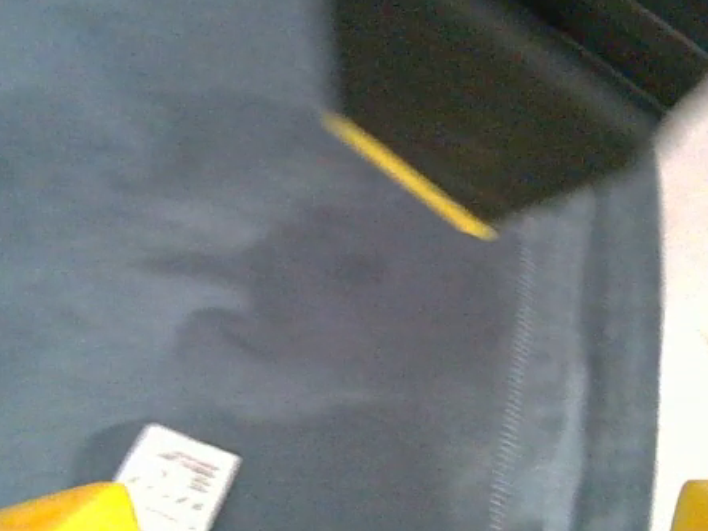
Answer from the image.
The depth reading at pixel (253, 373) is 202 millimetres.
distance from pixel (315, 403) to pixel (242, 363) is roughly 27 millimetres
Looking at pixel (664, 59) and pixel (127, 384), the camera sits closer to pixel (664, 59).
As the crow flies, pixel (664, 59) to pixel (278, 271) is 153 millimetres.
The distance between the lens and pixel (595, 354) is 198 millimetres.
